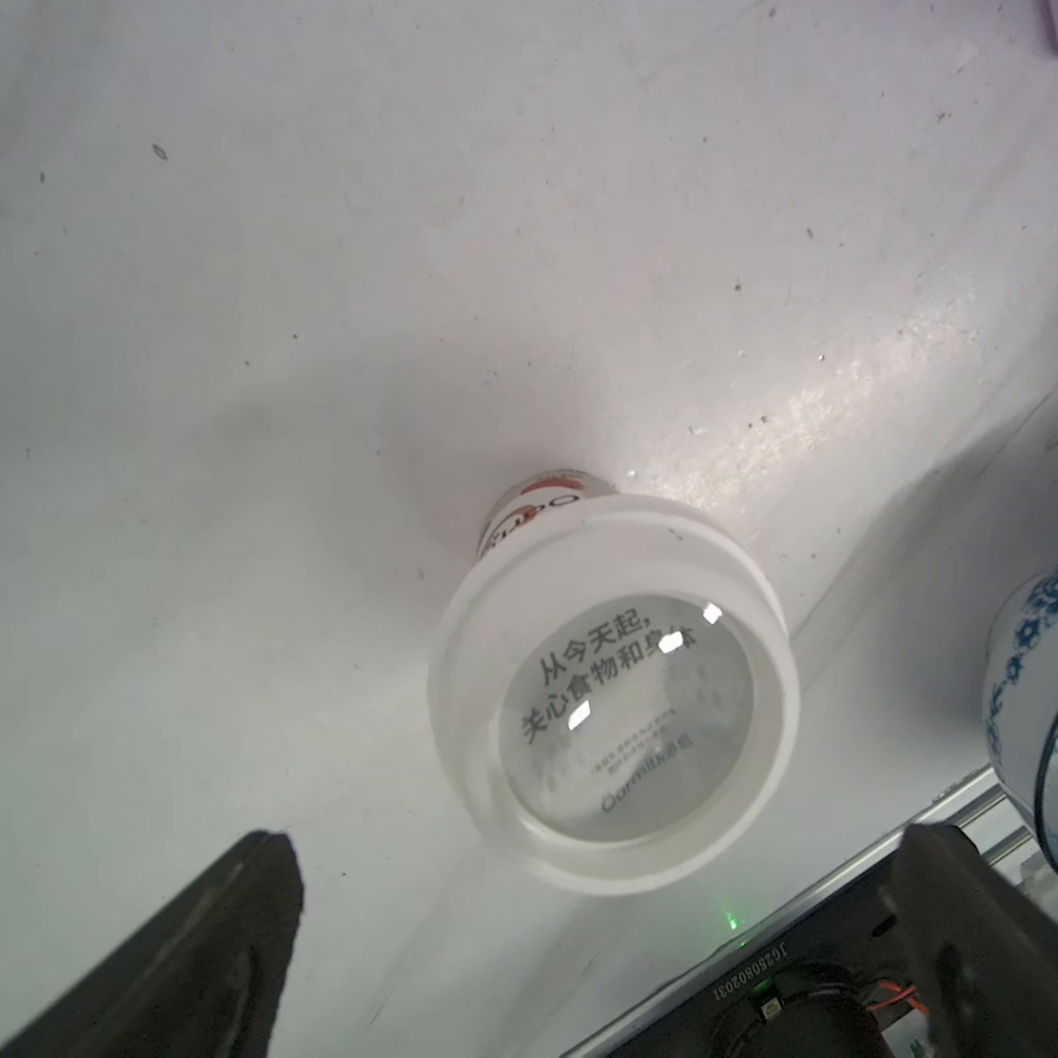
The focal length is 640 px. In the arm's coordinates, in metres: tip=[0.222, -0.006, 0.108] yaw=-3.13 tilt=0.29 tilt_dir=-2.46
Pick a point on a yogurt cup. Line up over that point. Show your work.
Yogurt cup: pixel (613, 695)
Going straight down, the gripper lands at: (547, 755)
Error right in the image ~ 0.012 m
Error up in the image ~ 0.010 m
Image right, in the arm's axes = (cos(yaw), sin(yaw)) = (cos(-3.13), sin(-3.13)) = (-1.000, -0.012)
Image up, in the arm's axes = (-sin(yaw), cos(yaw)) = (0.012, -1.000)
Move = error right * image right + error up * image up = 0.012 * (-1.000, -0.012) + 0.010 * (0.012, -1.000) = (-0.012, -0.010) m
New position = tip + move = (0.222, -0.006) + (-0.012, -0.010) = (0.210, -0.016) m
Distance to move = sqrt((-0.012)**2 + (-0.010)**2) = 0.016 m
Already lined up (within 0.02 m)? 0.016 < 0.02, so yes
